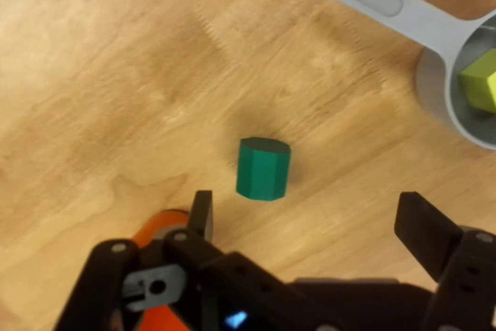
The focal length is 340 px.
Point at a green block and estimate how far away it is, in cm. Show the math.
Location: (264, 155)
Endpoints: (259, 200), (266, 138)
Apparent span = sqrt((266 - 259)**2 + (200 - 138)**2) = 62 px
Real span ~ 4.7 cm
Depth = focal length * real span / apparent span = 340 * 4.7 / 62 = 25.8 cm
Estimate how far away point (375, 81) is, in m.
0.26
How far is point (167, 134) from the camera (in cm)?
27.5
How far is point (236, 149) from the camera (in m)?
0.28
